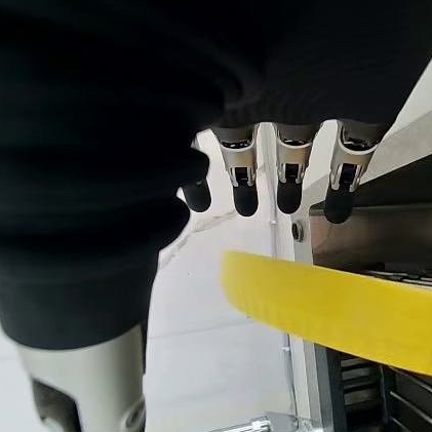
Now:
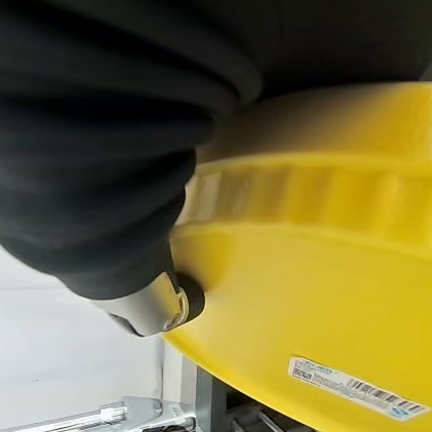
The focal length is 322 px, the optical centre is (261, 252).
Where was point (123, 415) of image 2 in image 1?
[268, 427]
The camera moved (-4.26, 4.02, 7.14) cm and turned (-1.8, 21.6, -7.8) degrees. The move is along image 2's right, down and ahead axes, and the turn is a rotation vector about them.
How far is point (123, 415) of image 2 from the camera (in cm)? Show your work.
Same point in image 1: (268, 427)
Lens distortion: small
With the camera's turn undone = (268, 427) rotated by (1.8, -21.6, 7.8) degrees = (117, 418)
Shift in x = 117 - 123 = -6 px, too small to triangulate
Depth ≈ 45.2 cm
